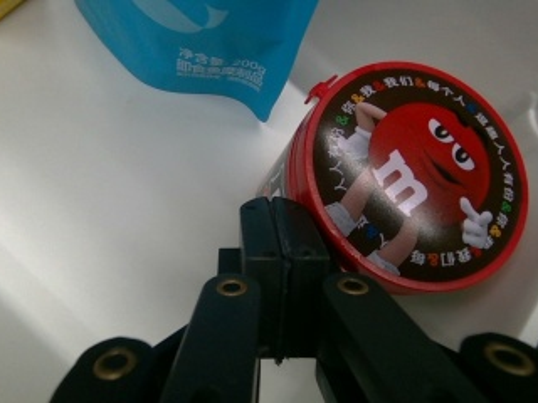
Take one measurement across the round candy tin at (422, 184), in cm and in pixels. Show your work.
Actual size ≈ 5.7 cm
Edges: (303, 122), (519, 236)
Size in the image = √((519 − 303)² + (236 − 122)²) = 244 px
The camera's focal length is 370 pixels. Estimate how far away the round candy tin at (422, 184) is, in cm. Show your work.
Distance = focal length × actual size ÷ size in the image = 370 × 5.7 ÷ 244 = 8.6 cm
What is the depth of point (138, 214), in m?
0.158
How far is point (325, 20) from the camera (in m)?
0.171
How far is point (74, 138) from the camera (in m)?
0.161
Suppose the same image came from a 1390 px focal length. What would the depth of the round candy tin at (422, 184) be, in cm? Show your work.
Distance = focal length × actual size ÷ size in the image = 1390 × 5.7 ÷ 244 = 32.5 cm
